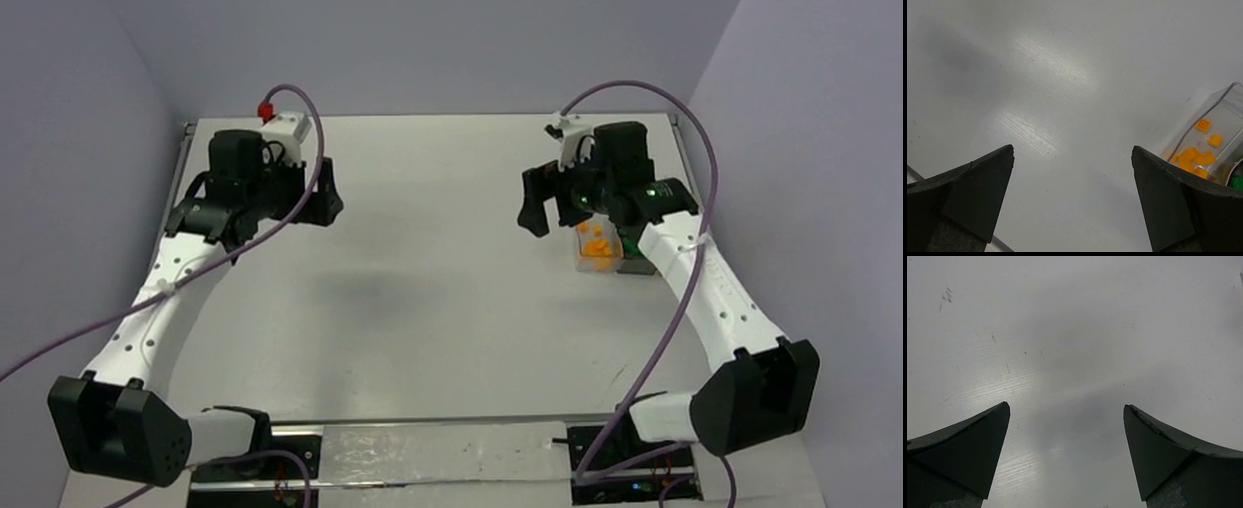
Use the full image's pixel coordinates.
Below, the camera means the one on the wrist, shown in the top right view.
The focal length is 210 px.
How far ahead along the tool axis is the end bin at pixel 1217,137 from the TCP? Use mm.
Around 108 mm to go.
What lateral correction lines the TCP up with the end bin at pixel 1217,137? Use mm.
From here, 218 mm to the right.
